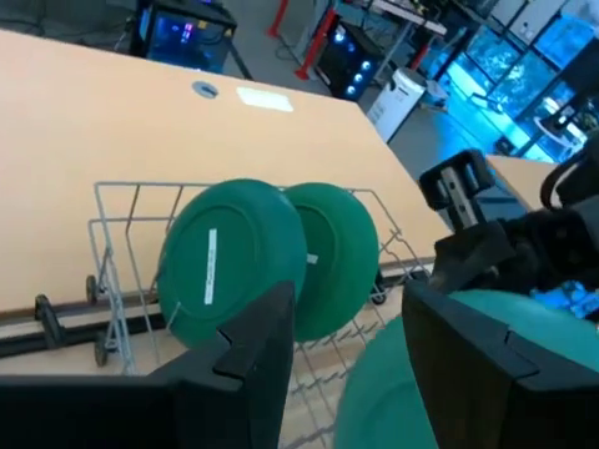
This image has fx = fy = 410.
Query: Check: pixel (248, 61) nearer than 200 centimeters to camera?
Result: No.
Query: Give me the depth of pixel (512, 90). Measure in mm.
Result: 4300 millimeters.
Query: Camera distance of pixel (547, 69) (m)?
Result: 4.013 meters.
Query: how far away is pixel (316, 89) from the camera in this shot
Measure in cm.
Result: 326.4 centimeters.
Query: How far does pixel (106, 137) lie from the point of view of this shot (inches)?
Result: 33.0 inches.
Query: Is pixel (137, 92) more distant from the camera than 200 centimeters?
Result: No.
